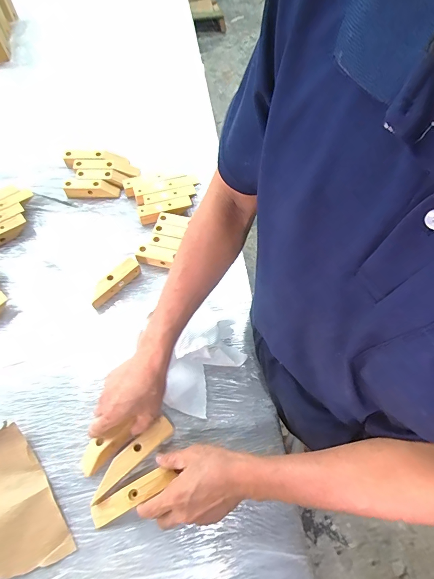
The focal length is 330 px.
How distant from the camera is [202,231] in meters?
0.377

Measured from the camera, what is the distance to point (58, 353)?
504mm

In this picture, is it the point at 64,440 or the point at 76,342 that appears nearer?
the point at 64,440

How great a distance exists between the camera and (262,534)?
1.347 feet

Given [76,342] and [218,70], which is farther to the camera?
[218,70]

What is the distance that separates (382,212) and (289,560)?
0.430 meters

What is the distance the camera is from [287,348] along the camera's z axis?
1.120ft

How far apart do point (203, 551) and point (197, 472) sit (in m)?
0.122

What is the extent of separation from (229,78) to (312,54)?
247.1 cm

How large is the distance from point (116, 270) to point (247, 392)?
0.285 meters

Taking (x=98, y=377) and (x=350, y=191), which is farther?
(x=98, y=377)

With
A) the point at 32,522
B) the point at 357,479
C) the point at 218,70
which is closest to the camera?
the point at 357,479

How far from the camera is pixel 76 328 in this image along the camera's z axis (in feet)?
1.711

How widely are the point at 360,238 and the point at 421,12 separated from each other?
0.111 m

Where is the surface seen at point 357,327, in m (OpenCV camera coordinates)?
(0.105, 0.028, 0.245)

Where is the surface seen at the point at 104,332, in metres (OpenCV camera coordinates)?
(-0.178, 0.067, 0.523)

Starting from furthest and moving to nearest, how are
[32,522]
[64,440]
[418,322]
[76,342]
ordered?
[76,342] > [64,440] > [32,522] > [418,322]

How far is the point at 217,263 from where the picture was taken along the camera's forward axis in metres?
0.395

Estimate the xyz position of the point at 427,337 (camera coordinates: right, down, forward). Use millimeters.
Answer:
(124, 28, 193)

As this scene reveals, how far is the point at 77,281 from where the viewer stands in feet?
1.824

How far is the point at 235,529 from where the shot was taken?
410 millimetres

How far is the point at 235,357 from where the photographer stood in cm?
50.5

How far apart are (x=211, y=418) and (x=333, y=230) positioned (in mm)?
343
